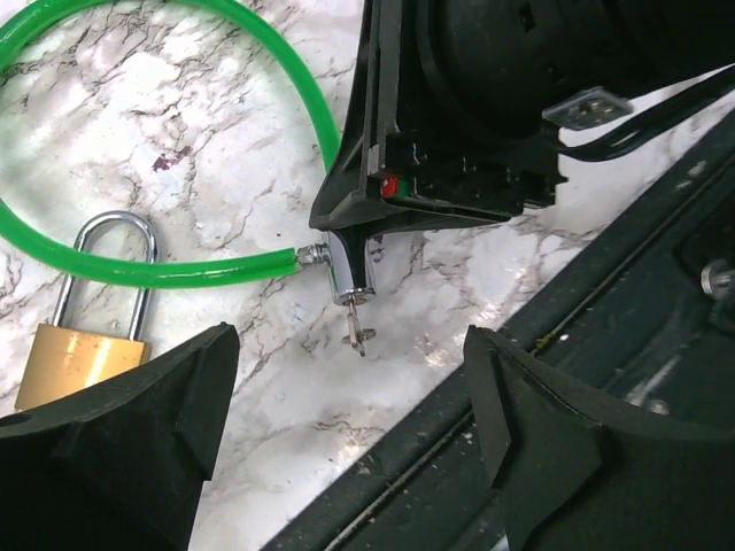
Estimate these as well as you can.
The surface at (392, 91) or the surface at (85, 372): which one is nearer the camera? Answer: surface at (392, 91)
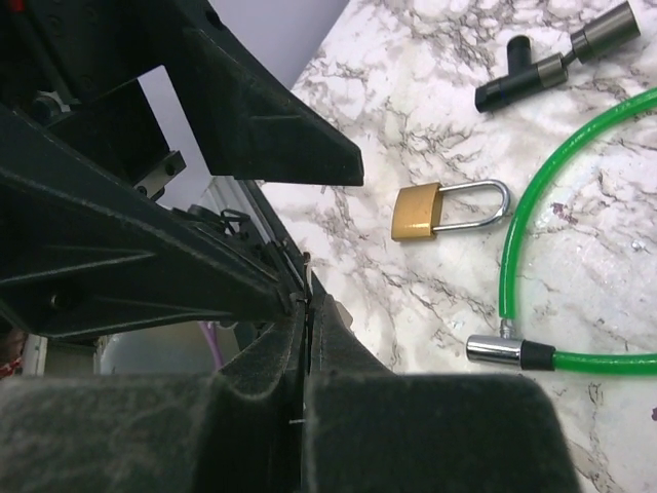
The surface at (145, 50) or the surface at (422, 308): which one is nearer the camera? Answer: surface at (145, 50)
